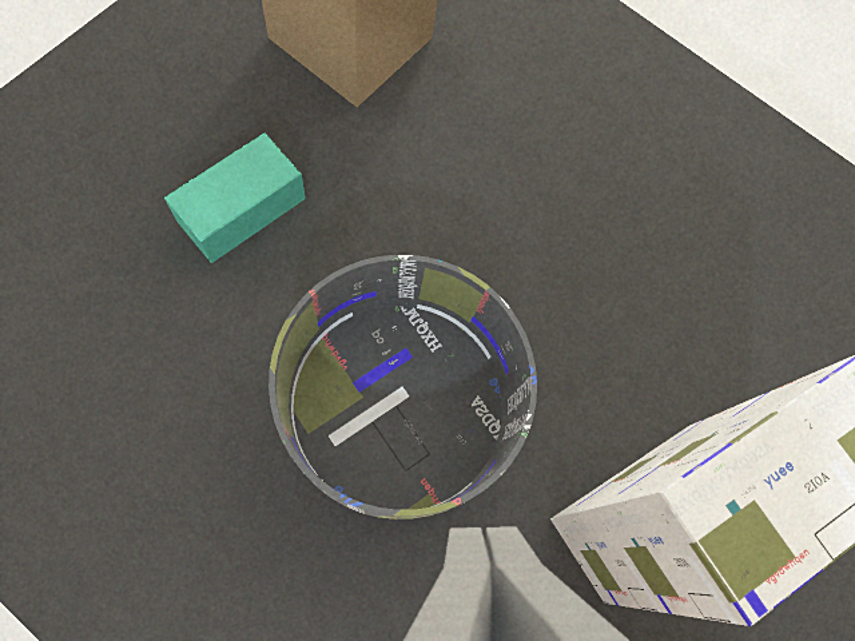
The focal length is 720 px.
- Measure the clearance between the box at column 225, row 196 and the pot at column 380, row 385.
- 7.3 centimetres.
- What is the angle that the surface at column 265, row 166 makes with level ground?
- 0°.
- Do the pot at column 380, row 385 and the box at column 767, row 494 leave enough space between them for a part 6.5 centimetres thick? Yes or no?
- No.
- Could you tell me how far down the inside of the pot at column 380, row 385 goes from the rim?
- 6.3 centimetres.
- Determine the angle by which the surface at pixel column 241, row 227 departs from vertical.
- 0°.
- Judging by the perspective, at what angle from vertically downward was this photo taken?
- 19°.
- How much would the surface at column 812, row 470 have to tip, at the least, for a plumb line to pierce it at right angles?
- 0°.
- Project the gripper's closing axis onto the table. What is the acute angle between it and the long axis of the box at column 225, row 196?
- 40°.
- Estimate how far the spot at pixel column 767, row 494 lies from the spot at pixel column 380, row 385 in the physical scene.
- 22.0 centimetres.
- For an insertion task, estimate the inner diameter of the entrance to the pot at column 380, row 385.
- 12.6 centimetres.
